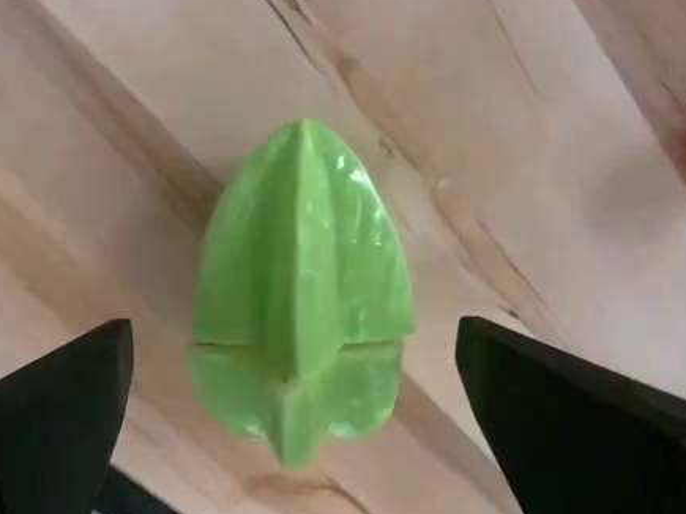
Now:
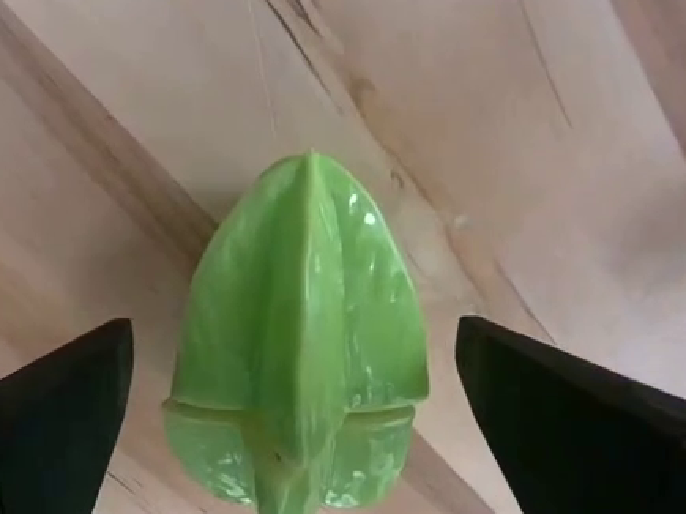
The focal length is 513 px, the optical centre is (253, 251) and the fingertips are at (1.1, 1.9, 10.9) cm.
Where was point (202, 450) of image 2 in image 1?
[220, 381]
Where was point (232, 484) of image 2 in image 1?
[246, 411]
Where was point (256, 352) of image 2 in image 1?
[261, 293]
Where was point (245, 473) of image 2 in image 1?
[252, 398]
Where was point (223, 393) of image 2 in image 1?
[234, 330]
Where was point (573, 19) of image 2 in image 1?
out of view
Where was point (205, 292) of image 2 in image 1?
[216, 245]
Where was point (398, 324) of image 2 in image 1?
[385, 263]
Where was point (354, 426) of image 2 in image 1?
[347, 355]
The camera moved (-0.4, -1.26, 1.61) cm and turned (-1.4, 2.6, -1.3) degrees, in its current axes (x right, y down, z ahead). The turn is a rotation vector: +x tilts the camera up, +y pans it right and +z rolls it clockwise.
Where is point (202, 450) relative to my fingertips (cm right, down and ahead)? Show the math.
Match in image 1: (220, 381)
Lens distortion: small
Corrected for the turn = (220, 381) rotated by (1.4, -2.6, 1.3) degrees = (194, 367)
Parallax in y = 367 - 450 = -83 px
Pixels from centre = 367 - 251 = 116 px
Depth = (focal length × move down - pixels from centre × move ahead) / parallax = (513 × (-1.26) - 116 × 1.61) / (-83) = (-646.38 - 186.76) / (-83) = -833.14 / (-83) = 10.0 cm
Right of the camera = (x - centre x) × depth / focal length = (202 - 253) × 10.0 / 513 = -1.0 cm
Down from the camera = (y - centre y) × depth / focal length = (450 - 251) × 10.0 / 513 = 3.9 cm
From the fingertips = (right, down, depth) - fingertips = (-1.0, 3.9, 10.0) - (1.1, 1.9, 10.9) = (-2.1, 2.0, -0.9) cm
If I closed now, would that point be between the fingertips? maybe
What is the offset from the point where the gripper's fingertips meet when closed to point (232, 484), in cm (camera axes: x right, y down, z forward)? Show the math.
Match in image 1: (246, 411)
Lens distortion: small
Corrected for the turn = (246, 411) rotated by (1.4, -2.6, 1.3) degrees = (219, 397)
Parallax in y = 397 - 484 = -87 px
Pixels from centre = 397 - 251 = 146 px
Depth = (focal length × move down - pixels from centre × move ahead) / parallax = (513 × (-1.26) - 146 × 1.61) / (-87) = (-646.38 - 235.06) / (-87) = -881.44 / (-87) = 10.1 cm
Right of the camera = (x - centre x) × depth / focal length = (232 - 253) × 10.1 / 513 = -0.4 cm
Down from the camera = (y - centre y) × depth / focal length = (484 - 251) × 10.1 / 513 = 4.6 cm
From the fingertips = (right, down, depth) - fingertips = (-0.4, 4.6, 10.1) - (1.1, 1.9, 10.9) = (-1.5, 2.7, -0.8) cm
If I closed now, would that point be between the fingertips? no
